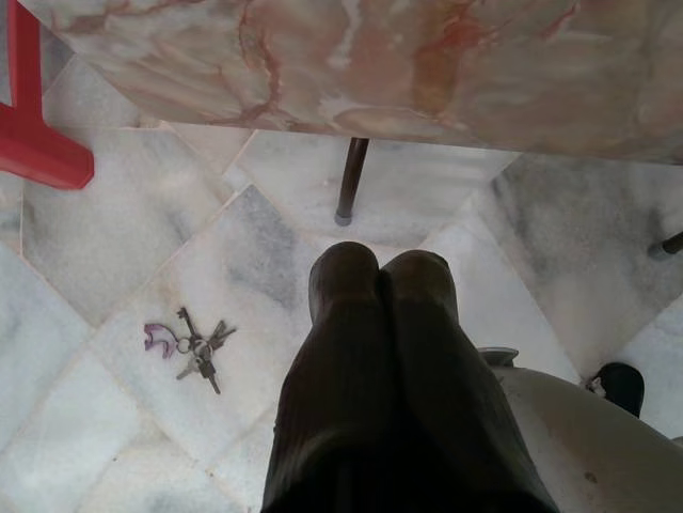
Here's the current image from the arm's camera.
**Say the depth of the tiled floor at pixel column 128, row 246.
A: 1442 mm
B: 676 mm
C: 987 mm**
B

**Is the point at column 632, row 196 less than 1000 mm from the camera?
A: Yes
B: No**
A

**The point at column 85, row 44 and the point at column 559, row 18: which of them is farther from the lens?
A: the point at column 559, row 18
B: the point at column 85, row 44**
B

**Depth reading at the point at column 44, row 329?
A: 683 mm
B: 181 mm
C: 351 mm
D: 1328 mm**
A

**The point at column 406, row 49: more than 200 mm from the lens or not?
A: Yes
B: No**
A

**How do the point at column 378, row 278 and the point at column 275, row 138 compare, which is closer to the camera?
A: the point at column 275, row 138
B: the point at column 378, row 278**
B

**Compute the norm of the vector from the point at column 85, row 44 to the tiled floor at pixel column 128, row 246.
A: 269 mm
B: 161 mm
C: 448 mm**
C

